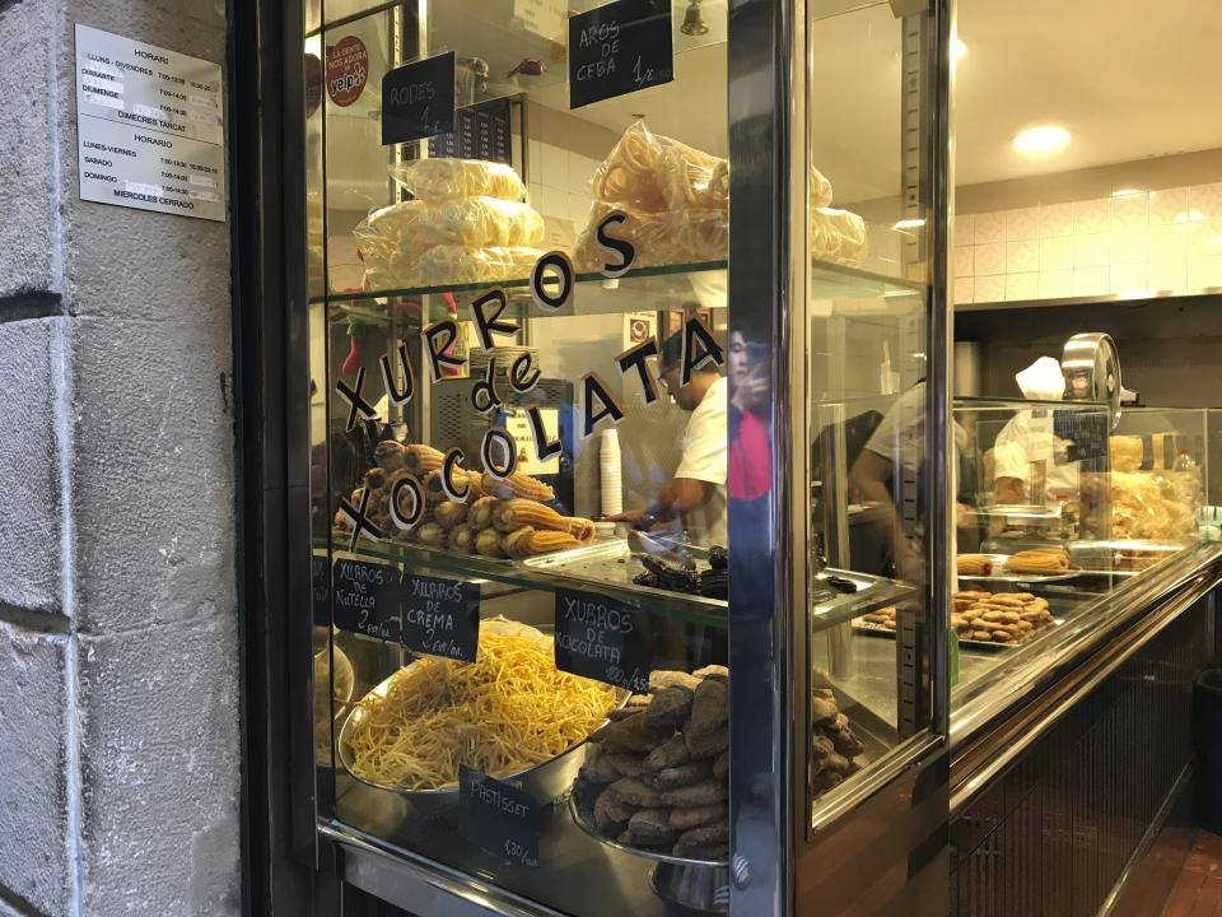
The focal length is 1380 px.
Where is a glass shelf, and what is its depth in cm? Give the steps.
Pixel: (640, 287)
Opposite edges: (315, 297), (920, 287)
Size in pixels = sqrt((920 - 315)^2 + (297 - 287)^2) = 605 px
True size: about 75.8 cm
Distance = focal length * true size / size in pixels = 1380 * 75.8 / 605 = 172.9 cm
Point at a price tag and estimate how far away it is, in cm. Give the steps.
Pixel: (603, 639)
Opposite edges: (555, 595), (648, 674)
Size in pixels = sqrt((648 - 555)^2 + (674 - 595)^2) = 122 px
True size: about 15.4 cm
Distance = focal length * true size / size in pixels = 1380 * 15.4 / 122 = 174.2 cm
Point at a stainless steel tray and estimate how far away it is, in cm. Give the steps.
Pixel: (527, 780)
Opposite edges: (336, 752), (583, 746)
Size in pixels = sqrt((583 - 336)^2 + (752 - 746)^2) = 247 px
True size: about 34.7 cm
Distance = focal length * true size / size in pixels = 1380 * 34.7 / 247 = 193.9 cm
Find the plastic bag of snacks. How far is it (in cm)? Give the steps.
Pixel: (457, 178)
Opposite edges: (391, 175), (525, 187)
Size in pixels = sqrt((525 - 391)^2 + (187 - 175)^2) = 135 px
True size: about 19.8 cm
Distance = focal length * true size / size in pixels = 1380 * 19.8 / 135 = 202.4 cm
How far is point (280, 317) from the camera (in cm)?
197.9
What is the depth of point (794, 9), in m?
1.529
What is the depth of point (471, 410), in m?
1.926
